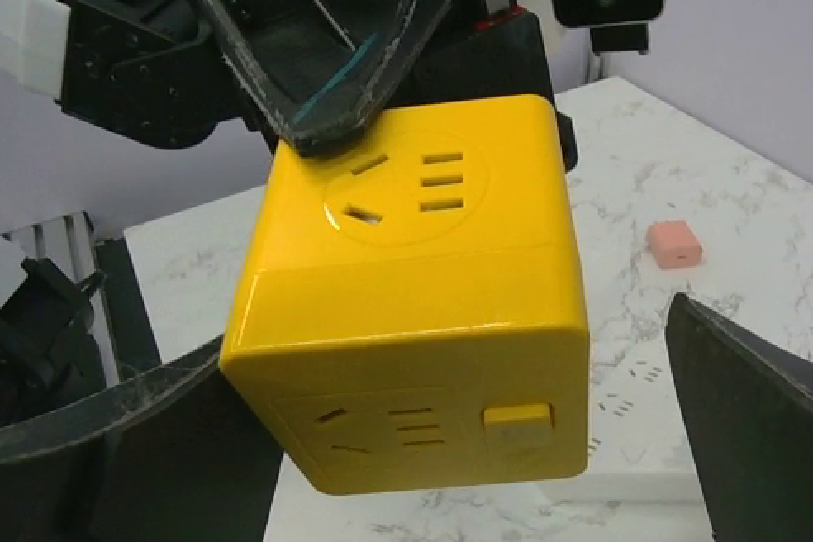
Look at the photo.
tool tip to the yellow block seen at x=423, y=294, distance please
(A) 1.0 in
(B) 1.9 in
(B) 1.9 in
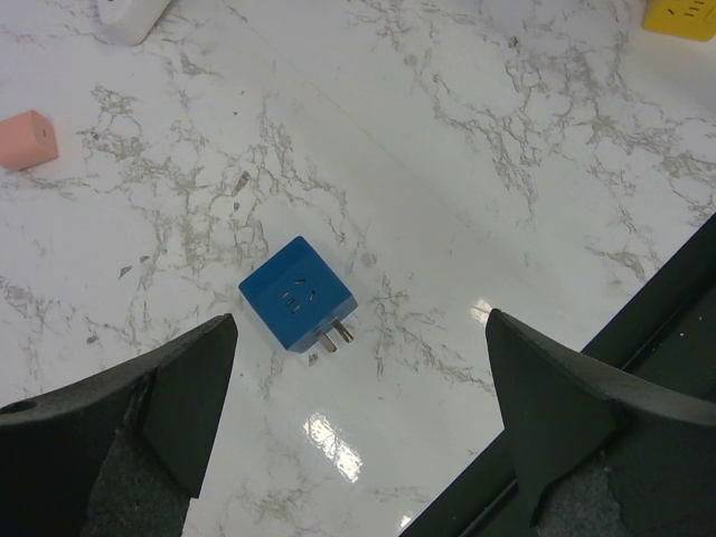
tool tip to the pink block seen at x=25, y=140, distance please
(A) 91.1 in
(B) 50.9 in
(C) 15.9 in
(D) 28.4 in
(C) 15.9 in
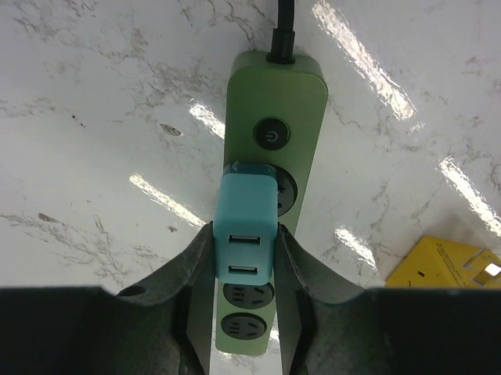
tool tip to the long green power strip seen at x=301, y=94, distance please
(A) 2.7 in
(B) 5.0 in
(A) 2.7 in
